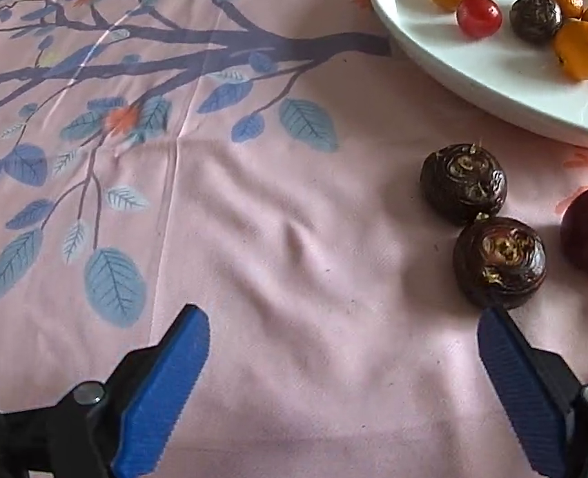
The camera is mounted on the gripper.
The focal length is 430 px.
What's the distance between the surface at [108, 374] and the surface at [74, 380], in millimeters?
16 millimeters
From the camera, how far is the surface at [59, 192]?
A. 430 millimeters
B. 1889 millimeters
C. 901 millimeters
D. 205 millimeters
D. 205 millimeters
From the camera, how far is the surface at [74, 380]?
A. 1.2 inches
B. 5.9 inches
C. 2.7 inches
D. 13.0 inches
B. 5.9 inches
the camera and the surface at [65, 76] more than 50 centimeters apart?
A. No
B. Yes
A. No
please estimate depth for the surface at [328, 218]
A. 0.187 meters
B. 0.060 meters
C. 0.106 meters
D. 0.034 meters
A. 0.187 meters
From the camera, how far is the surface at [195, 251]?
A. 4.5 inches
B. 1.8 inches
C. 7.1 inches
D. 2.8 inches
C. 7.1 inches
